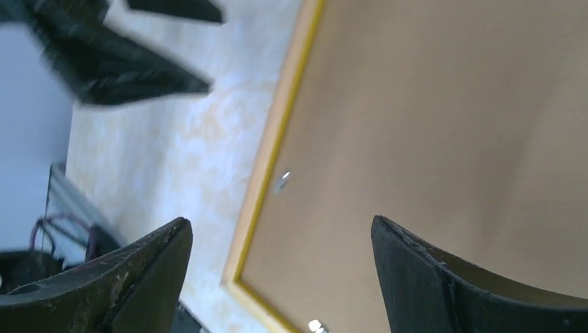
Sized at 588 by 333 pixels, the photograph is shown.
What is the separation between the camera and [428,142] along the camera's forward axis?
22.3 centimetres

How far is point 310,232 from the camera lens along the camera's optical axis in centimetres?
27.5

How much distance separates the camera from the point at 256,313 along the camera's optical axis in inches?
11.80

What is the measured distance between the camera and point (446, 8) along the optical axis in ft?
0.707

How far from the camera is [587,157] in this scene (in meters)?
0.175

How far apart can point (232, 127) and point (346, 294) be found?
187mm

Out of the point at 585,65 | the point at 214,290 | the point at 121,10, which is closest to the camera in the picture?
the point at 585,65

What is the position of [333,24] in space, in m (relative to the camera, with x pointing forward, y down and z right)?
(0.265, -0.109, 0.030)

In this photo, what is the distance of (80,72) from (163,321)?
170 millimetres

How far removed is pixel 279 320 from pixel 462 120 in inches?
8.39

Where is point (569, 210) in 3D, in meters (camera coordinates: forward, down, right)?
(0.179, 0.023, 0.146)

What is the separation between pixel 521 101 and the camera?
192 mm

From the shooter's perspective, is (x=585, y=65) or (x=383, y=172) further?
(x=383, y=172)

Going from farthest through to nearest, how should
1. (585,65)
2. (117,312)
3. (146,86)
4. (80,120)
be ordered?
(80,120) → (146,86) → (585,65) → (117,312)

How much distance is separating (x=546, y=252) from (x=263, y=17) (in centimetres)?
27.5

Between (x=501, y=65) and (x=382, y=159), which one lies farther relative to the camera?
(x=382, y=159)

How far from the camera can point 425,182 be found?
0.736ft

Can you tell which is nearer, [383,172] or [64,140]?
[383,172]

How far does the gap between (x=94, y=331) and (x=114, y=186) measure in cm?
47.4

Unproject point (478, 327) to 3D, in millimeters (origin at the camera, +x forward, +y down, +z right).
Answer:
(66, 32, 36)

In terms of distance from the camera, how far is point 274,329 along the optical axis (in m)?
0.289

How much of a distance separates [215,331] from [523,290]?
0.348m

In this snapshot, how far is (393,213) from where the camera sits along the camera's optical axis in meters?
0.237
